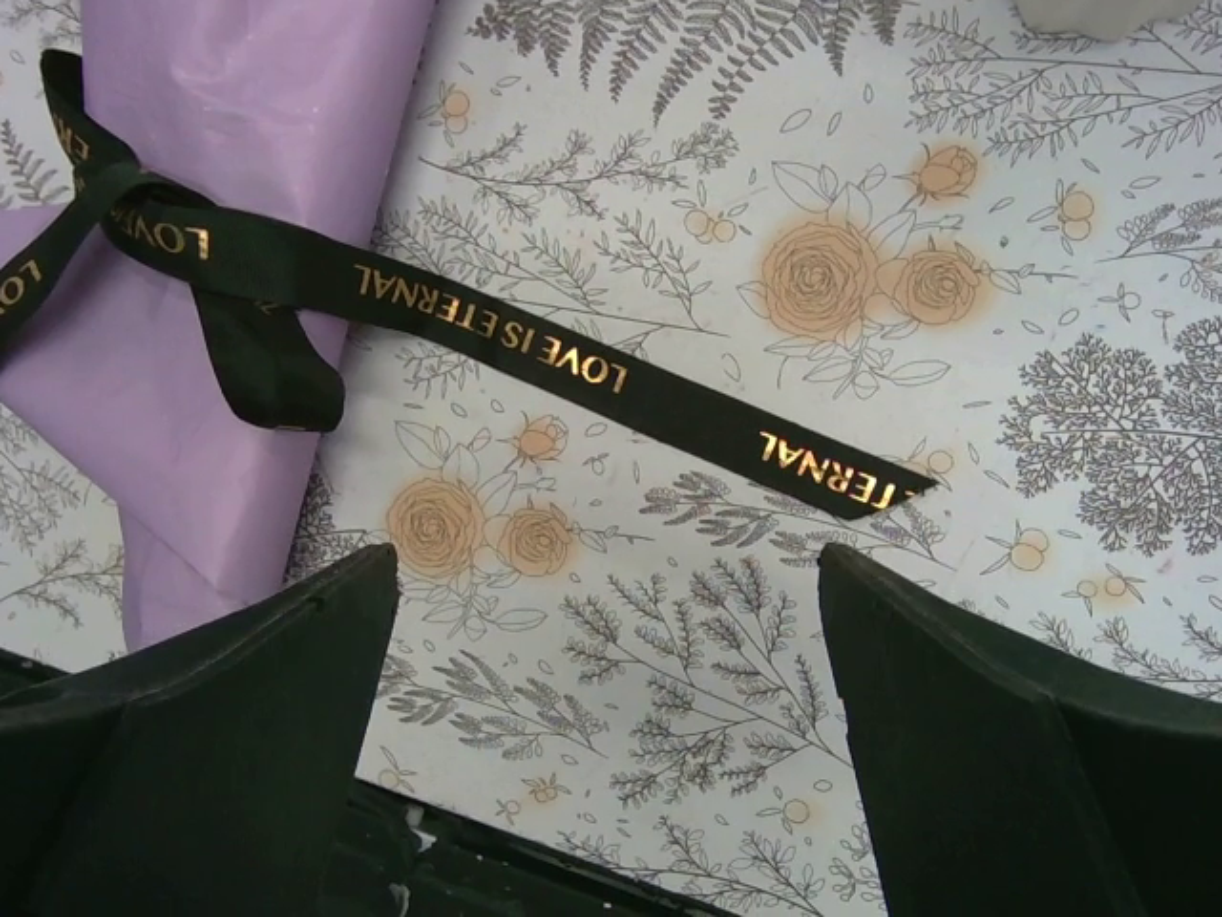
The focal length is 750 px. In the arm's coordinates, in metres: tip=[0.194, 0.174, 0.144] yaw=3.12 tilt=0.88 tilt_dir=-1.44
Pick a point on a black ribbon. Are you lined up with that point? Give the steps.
Black ribbon: at (252, 268)
Going straight down, the gripper lands at: (672, 518)
Error right in the picture ~ -0.128 m
Error up in the picture ~ 0.082 m
Picture right, in the arm's axes = (cos(yaw), sin(yaw)) = (cos(3.12), sin(3.12)) = (-1.000, 0.022)
Picture up, in the arm's axes = (-sin(yaw), cos(yaw)) = (-0.022, -1.000)
Move = error right * picture right + error up * picture up = -0.128 * (-1.000, 0.022) + 0.082 * (-0.022, -1.000) = (0.126, -0.085) m
Goal = tip + move = (0.194, 0.174) + (0.126, -0.085) = (0.320, 0.089) m
Length of the move = sqrt(0.126**2 + (-0.085)**2) = 0.152 m
Lined up (within 0.02 m)? 0.152 >= 0.02, so no
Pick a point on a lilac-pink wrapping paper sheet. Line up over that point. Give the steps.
Lilac-pink wrapping paper sheet: at (264, 104)
Going straight down, the gripper lands at: (672, 518)
Error right in the picture ~ -0.126 m
Error up in the picture ~ 0.136 m
Picture right, in the arm's axes = (cos(yaw), sin(yaw)) = (cos(3.12), sin(3.12)) = (-1.000, 0.022)
Picture up, in the arm's axes = (-sin(yaw), cos(yaw)) = (-0.022, -1.000)
Move = error right * picture right + error up * picture up = -0.126 * (-1.000, 0.022) + 0.136 * (-0.022, -1.000) = (0.123, -0.139) m
Goal = tip + move = (0.194, 0.174) + (0.123, -0.139) = (0.317, 0.035) m
Length of the move = sqrt(0.123**2 + (-0.139)**2) = 0.186 m
Already lined up (within 0.02 m)? 0.186 >= 0.02, so no
